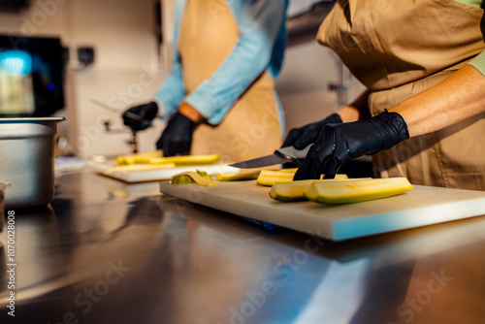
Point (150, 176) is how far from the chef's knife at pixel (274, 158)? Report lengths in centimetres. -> Somewhere around 30.9cm.
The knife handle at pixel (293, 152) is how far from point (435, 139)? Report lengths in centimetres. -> Somewhere around 27.8cm.
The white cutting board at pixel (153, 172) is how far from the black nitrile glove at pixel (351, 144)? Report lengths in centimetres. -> Somewhere around 53.7cm.
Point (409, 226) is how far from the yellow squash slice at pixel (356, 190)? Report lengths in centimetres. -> Somewhere around 9.1cm.
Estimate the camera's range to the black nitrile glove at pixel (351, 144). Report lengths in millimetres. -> Its depth is about 1083mm.
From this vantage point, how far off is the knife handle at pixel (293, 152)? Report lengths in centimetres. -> Estimated at 131.7cm.
